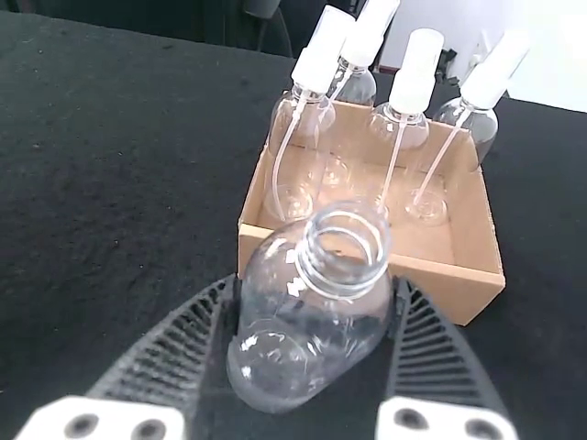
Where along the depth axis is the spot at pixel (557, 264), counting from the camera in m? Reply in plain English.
Its depth is about 0.303 meters.
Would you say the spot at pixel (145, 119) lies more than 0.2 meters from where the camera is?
Yep
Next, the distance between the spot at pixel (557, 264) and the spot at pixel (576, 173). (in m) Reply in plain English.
approx 0.110 meters
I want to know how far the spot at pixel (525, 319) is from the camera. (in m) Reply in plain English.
Looks like 0.274 meters.
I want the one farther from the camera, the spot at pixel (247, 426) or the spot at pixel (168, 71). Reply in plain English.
The spot at pixel (168, 71), it's more distant.
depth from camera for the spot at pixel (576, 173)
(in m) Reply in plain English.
It's 0.364 meters away.
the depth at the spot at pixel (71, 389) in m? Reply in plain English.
It's roughly 0.224 meters from the lens.
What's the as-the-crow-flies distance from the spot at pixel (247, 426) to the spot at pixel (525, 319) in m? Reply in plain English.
About 0.190 meters apart.
